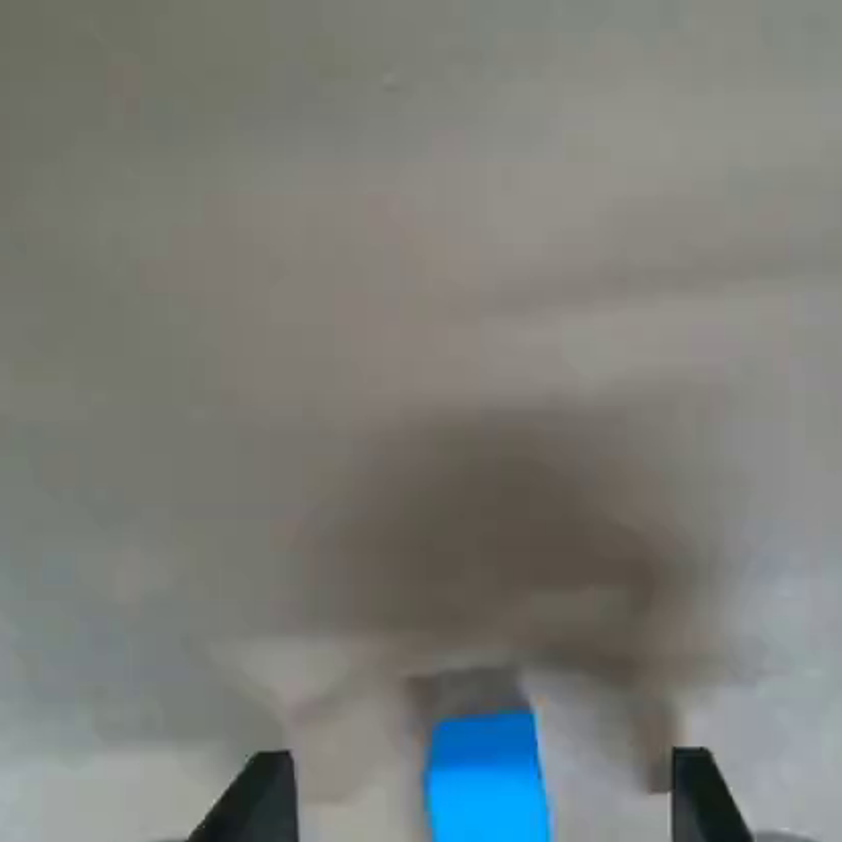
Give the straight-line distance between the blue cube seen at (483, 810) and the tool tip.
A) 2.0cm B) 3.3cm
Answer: A)
